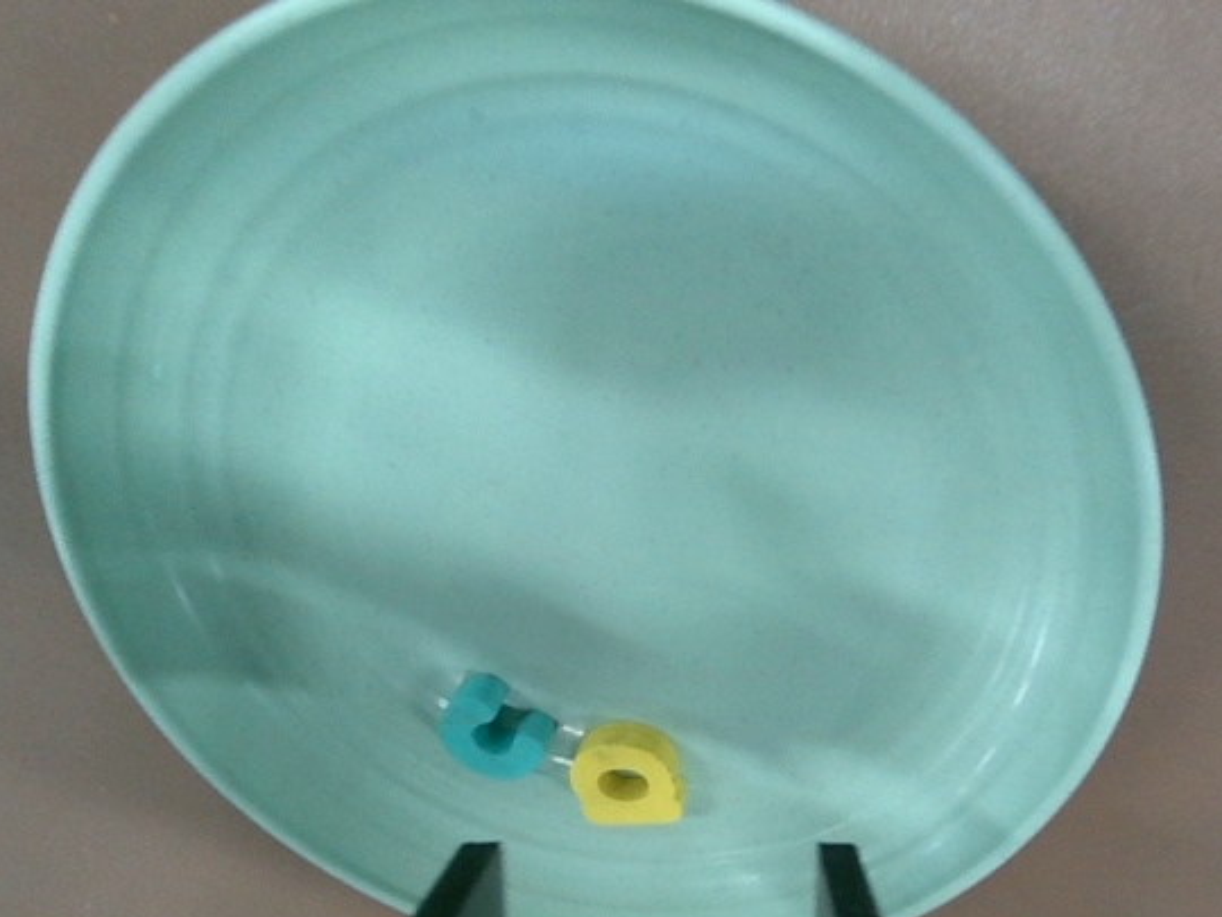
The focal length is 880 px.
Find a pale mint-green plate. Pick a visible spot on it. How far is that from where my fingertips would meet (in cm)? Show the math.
Where the fingertips would meet: pixel (657, 885), depth ~ 16.4 cm
Pale mint-green plate: pixel (618, 356), depth ~ 15.7 cm
Forward = object depth - fingertip depth = 15.7 - 16.4 = -0.7 cm
Right of the fingertips ~ -0.7 cm
Down from the fingertips ~ -9.7 cm
Total distance = sqrt(forward**2 + right**2 + down**2) = sqrt((-0.7)**2 + (-0.7)**2 + (-9.7)**2) = 9.8 cm
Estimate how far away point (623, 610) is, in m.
0.182
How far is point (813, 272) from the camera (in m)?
0.146
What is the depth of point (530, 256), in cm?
15.0
